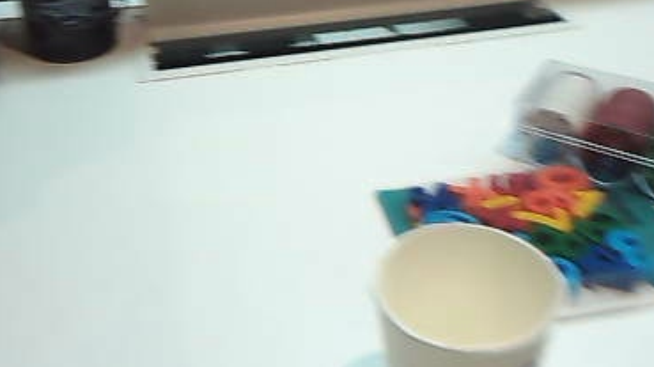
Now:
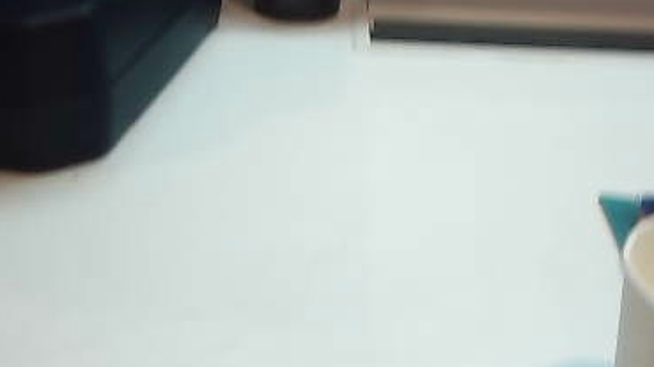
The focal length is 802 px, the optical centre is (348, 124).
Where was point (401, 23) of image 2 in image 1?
[180, 40]
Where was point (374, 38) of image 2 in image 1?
[156, 65]
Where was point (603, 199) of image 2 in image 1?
[378, 191]
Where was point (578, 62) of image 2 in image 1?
[347, 59]
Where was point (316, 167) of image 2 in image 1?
[117, 219]
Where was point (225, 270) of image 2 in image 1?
[43, 347]
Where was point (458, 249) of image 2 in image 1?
[258, 273]
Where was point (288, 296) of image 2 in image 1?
[107, 359]
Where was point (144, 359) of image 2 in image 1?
out of view
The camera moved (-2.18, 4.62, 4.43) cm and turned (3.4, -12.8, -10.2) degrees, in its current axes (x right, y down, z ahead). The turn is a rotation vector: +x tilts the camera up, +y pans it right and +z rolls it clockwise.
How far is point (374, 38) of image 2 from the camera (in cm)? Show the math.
In image 1: (156, 65)
Lens distortion: small
Corrected for the turn = (156, 65) rotated by (-3.4, 12.8, 10.2) degrees = (347, 97)
Parallax in y = 97 - 38 = 59 px
Pixels from centre = 97 - 124 = -27 px
Depth = (focal length × move down - pixels from centre × move ahead) / parallax = (802 × 4.62 - (-27) × 4.43) / 59 = (3705.24 - (-119.61)) / 59 = 3824.85 / 59 = 64.8 cm
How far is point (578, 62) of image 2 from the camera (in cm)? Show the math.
In image 1: (347, 59)
Lens distortion: small
Corrected for the turn = (347, 59) rotated by (-3.4, 12.8, 10.2) degrees = (536, 123)
Parallax in y = 123 - 62 = 61 px
Pixels from centre = 123 - 124 = -1 px
Depth = (focal length × move down - pixels from centre × move ahead) / parallax = (802 × 4.62 - (-1) × 4.43) / 61 = (3705.24 - (-4.43)) / 61 = 3709.67 / 61 = 60.8 cm
